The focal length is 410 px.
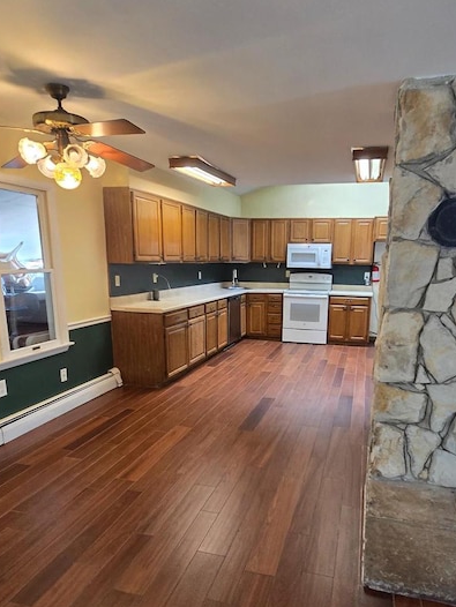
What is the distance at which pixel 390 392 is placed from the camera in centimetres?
254

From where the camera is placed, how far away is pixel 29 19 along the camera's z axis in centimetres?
199

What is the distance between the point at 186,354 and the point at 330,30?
3895 mm

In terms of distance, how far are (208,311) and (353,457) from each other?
3.32m

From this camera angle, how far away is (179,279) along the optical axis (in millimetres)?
6427

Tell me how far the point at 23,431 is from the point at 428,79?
387cm

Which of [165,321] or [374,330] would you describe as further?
[374,330]

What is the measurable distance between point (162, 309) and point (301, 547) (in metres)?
3.11

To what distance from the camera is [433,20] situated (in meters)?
1.83

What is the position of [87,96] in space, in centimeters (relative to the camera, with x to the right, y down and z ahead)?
(-86, -125, 284)

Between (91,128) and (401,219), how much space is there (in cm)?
190

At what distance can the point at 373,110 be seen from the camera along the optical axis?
2818 mm

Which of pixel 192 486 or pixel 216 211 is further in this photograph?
pixel 216 211

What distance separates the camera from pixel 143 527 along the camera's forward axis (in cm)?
223

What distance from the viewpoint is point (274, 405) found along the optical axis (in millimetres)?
4198

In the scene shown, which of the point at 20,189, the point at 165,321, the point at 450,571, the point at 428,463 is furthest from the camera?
the point at 165,321

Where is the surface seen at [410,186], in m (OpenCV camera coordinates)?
(1.07, -0.66, 2.45)

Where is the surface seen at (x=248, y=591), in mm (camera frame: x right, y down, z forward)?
(95, 1325, 1739)

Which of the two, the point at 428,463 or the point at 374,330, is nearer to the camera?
the point at 428,463

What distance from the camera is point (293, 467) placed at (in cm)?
288

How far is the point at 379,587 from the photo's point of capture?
5.59 ft

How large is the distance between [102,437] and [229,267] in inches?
208

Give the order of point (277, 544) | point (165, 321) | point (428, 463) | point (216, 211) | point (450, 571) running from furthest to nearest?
point (216, 211)
point (165, 321)
point (428, 463)
point (277, 544)
point (450, 571)
